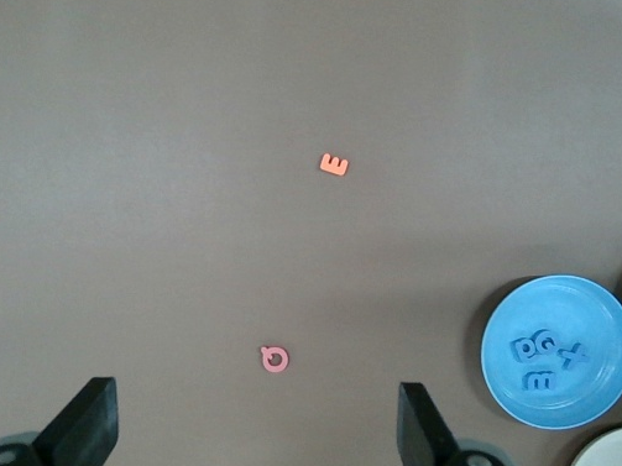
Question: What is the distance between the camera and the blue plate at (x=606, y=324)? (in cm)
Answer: 63.5

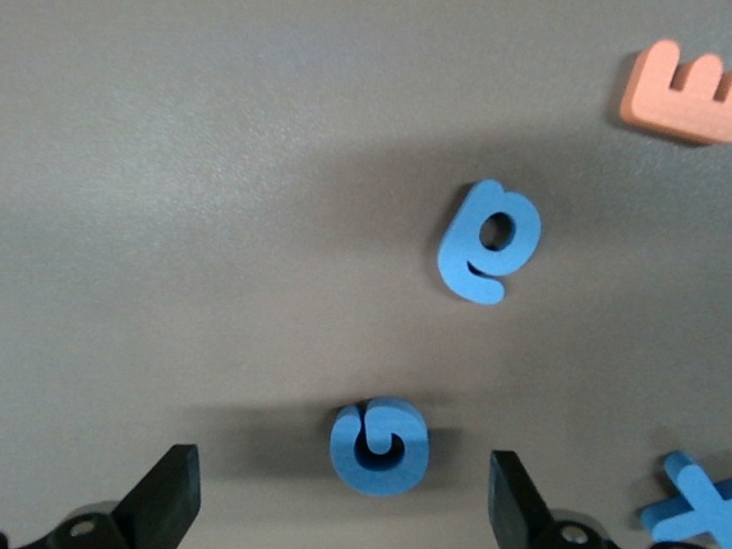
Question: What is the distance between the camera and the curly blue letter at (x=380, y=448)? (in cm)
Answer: 15.7

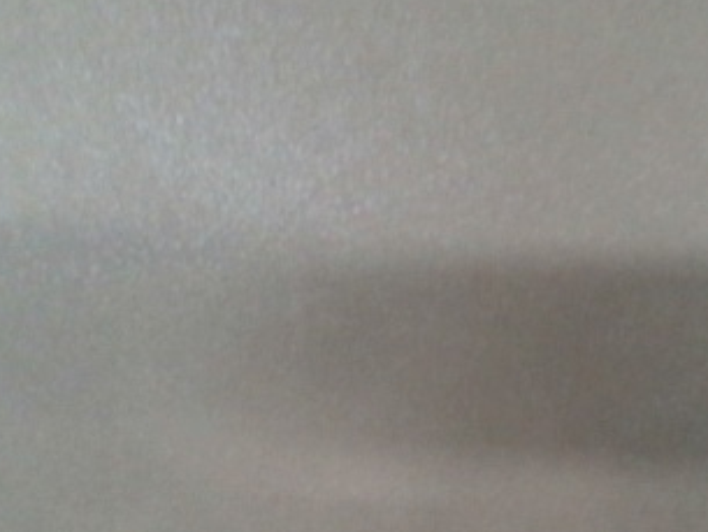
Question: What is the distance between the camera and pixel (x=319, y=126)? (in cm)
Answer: 13.8

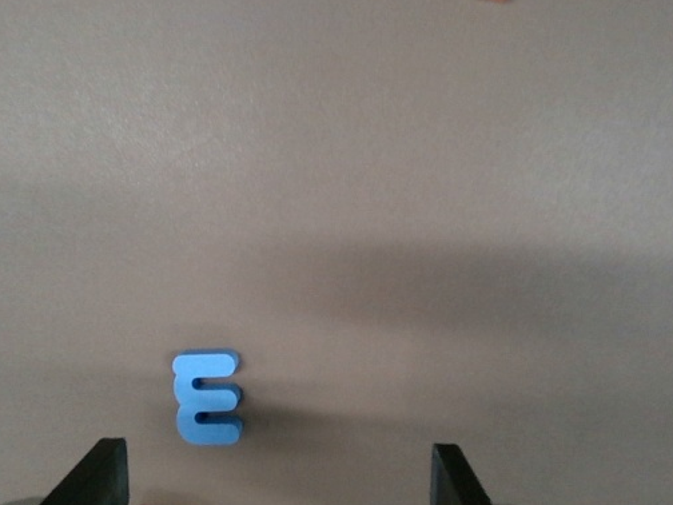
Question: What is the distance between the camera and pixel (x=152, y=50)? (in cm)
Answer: 18.9

